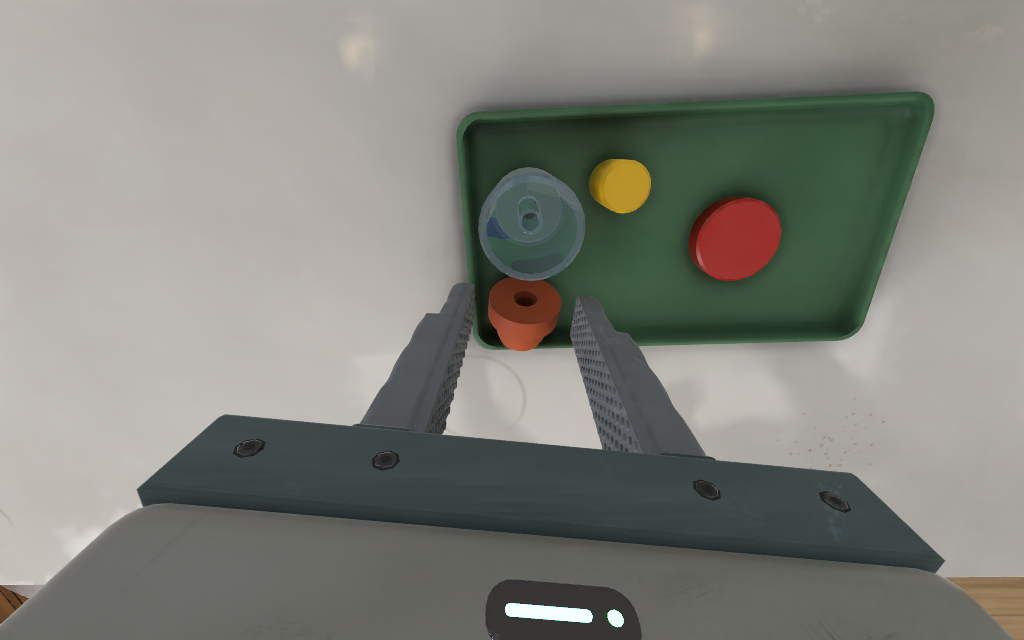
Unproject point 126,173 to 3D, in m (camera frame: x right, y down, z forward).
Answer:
(-0.217, -0.082, 0.220)

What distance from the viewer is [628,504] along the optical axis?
0.218ft

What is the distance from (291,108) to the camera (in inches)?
8.09

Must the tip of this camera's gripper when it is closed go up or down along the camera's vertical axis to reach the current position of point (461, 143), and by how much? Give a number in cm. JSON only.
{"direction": "up", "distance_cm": 8.3}

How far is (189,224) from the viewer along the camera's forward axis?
230 millimetres

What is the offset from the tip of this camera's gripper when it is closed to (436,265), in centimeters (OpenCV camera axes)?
(-5.2, -2.8, 2.9)

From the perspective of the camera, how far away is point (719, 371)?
262 millimetres

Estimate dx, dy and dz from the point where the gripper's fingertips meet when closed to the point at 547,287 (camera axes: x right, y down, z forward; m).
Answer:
(0.014, -0.014, 0.016)

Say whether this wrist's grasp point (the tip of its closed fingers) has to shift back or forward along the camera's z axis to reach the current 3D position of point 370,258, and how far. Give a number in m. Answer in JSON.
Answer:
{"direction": "forward", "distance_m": 0.028}

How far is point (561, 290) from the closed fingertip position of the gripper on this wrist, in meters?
0.039

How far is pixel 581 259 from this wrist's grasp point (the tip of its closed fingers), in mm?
51

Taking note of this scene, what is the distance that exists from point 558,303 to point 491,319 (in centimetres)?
3.8

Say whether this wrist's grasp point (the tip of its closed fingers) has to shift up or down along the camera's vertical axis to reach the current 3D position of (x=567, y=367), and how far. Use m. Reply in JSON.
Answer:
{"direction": "down", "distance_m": 0.037}

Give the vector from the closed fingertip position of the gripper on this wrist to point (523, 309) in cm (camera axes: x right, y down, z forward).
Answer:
(0.0, -0.1, 0.1)

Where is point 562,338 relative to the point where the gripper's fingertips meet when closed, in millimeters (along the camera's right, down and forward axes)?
(25, 17, 34)

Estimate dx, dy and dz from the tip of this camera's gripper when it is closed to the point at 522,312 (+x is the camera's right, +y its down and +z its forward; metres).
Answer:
(-0.001, 0.001, -0.001)

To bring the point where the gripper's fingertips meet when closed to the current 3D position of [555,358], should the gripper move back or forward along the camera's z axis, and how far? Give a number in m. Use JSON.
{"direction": "forward", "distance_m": 0.052}

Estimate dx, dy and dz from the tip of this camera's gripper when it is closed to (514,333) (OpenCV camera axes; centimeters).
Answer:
(-0.5, 1.2, -0.1)

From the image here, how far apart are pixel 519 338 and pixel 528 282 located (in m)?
0.036

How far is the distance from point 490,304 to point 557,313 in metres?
0.036
